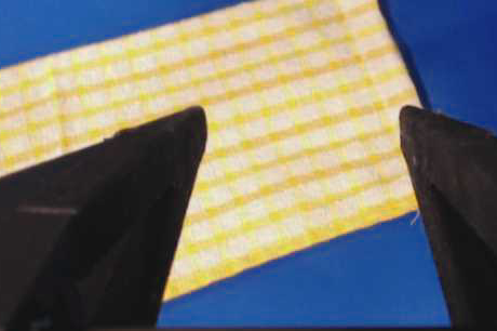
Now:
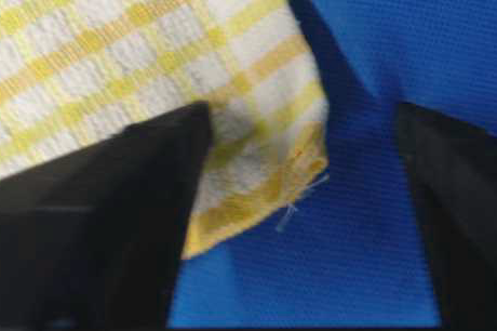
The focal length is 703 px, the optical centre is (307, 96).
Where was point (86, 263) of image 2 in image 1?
on the gripper
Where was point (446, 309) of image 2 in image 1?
on the gripper
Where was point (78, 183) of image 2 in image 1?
on the gripper
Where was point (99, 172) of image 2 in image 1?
on the gripper
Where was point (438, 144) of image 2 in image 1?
on the gripper
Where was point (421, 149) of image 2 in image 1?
on the gripper
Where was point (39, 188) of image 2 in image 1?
on the gripper
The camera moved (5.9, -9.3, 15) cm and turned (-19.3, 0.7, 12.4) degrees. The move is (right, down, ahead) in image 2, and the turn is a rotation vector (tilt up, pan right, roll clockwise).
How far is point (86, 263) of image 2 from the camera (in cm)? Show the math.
In image 1: it moves with the camera, so can't triangulate
Depth ≈ 8.8 cm
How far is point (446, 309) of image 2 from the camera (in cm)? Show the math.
In image 1: it moves with the camera, so can't triangulate
Depth ≈ 12.5 cm
